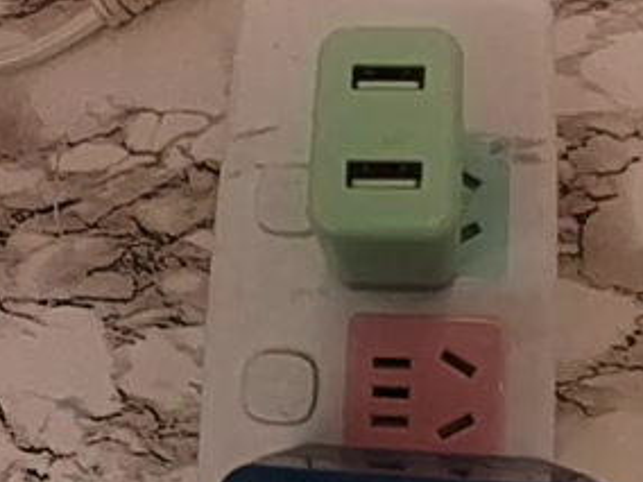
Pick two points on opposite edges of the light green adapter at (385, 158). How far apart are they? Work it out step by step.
Physical size ≈ 2.5 cm
Endpoints: (311, 158), (463, 158)
Apparent size = 463 - 311 = 152 px
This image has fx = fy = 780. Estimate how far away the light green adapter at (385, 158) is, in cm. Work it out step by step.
Depth = focal length × physical size / apparent size = 780 × 2.5 / 152 = 12.8 cm
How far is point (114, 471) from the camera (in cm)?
19.5
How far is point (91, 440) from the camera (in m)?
0.20
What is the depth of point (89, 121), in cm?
21.0
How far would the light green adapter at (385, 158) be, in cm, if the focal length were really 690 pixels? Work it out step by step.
Depth = focal length × physical size / apparent size = 690 × 2.5 / 152 = 11.3 cm
